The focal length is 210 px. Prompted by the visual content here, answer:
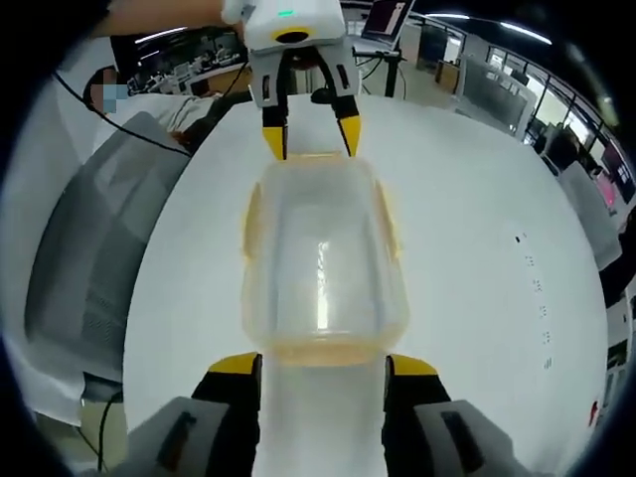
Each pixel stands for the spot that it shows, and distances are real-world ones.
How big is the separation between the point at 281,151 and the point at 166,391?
0.299 metres

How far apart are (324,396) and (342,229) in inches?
6.97

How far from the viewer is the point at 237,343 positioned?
183 millimetres

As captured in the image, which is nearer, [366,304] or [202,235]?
[366,304]

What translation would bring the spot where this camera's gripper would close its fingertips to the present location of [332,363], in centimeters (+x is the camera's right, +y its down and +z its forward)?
(0.1, 4.2, 4.0)

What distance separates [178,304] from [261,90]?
0.250 meters

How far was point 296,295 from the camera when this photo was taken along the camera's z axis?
19.3 cm

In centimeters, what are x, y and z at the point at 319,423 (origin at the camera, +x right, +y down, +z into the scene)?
(0.0, 15.6, 14.4)

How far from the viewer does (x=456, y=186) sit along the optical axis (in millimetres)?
278

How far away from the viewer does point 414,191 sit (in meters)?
0.271

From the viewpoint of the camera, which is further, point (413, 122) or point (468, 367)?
point (413, 122)

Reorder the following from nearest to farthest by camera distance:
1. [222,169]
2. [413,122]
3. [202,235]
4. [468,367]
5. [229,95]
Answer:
[468,367] → [202,235] → [222,169] → [413,122] → [229,95]

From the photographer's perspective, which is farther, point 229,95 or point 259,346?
point 229,95

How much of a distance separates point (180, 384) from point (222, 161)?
0.352 m

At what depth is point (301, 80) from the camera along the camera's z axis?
1.381 m

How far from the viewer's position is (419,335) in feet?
0.591

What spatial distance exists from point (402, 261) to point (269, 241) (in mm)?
151

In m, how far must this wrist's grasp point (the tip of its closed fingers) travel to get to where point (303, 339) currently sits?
0.058

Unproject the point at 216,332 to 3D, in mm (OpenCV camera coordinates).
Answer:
(-107, 82, 188)

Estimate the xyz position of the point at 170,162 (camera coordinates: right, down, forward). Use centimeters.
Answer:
(-29.5, -18.1, 30.9)

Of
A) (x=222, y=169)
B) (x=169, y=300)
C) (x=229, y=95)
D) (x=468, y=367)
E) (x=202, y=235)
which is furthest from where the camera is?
(x=229, y=95)

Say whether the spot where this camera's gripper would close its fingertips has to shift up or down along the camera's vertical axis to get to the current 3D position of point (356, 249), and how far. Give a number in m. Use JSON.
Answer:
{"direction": "up", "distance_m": 0.059}

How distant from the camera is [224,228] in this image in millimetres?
249

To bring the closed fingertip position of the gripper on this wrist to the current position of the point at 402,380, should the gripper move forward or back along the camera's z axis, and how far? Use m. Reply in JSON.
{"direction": "back", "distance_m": 0.054}

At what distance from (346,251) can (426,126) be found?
40.4 centimetres

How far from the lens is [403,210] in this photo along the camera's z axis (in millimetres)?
254

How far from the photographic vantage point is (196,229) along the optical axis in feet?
0.825
